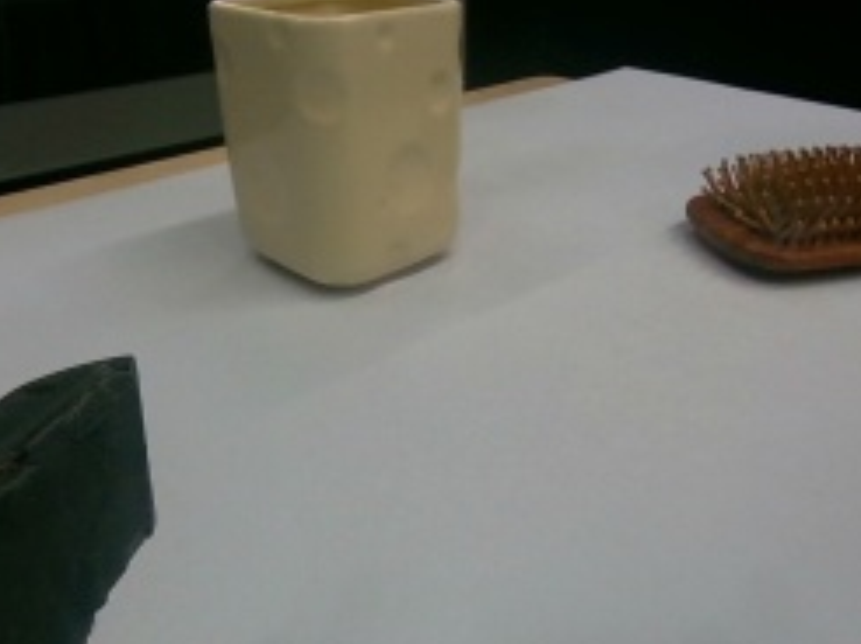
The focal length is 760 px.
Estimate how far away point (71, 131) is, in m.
1.66
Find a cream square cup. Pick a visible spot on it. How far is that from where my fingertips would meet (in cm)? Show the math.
Where the fingertips would meet: pixel (516, 411), depth ≈ 11.4 cm
Cream square cup: pixel (344, 134), depth ≈ 28.9 cm
Ahead = object depth - fingertip depth = 28.9 - 11.4 = 17.5 cm
Right of the fingertips ≈ -5.0 cm
Down from the fingertips ≈ -9.4 cm
Straight-line distance = sqrt(ahead^2 + right^2 + down^2) = sqrt(17.5^2 + (-5.0)^2 + (-9.4)^2) = 20.5 cm
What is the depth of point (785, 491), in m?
0.23
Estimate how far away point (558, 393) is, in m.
0.27
